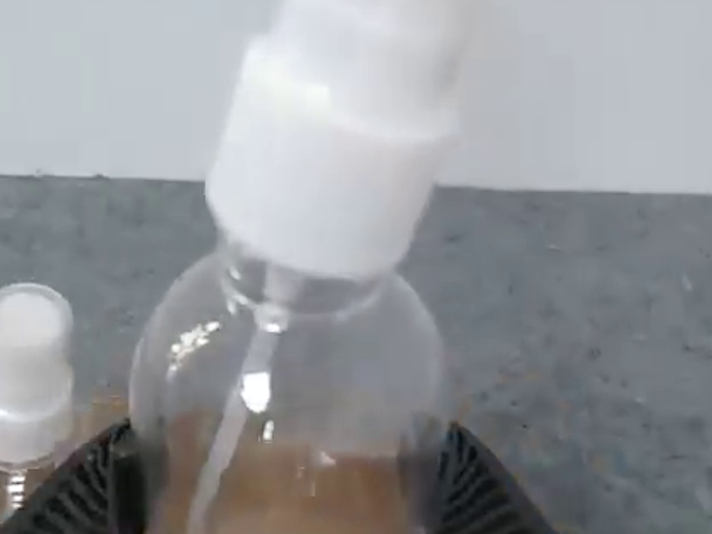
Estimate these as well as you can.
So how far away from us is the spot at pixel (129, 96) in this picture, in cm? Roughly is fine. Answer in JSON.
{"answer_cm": 40}
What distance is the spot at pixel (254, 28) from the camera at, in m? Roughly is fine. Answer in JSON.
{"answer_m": 0.38}
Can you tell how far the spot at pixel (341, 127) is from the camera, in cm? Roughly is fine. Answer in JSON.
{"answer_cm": 8}
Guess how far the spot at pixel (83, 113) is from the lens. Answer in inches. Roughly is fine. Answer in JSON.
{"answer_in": 16}
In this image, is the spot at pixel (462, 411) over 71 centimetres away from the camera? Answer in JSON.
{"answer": false}
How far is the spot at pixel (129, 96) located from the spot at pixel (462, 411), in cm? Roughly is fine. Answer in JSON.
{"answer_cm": 23}
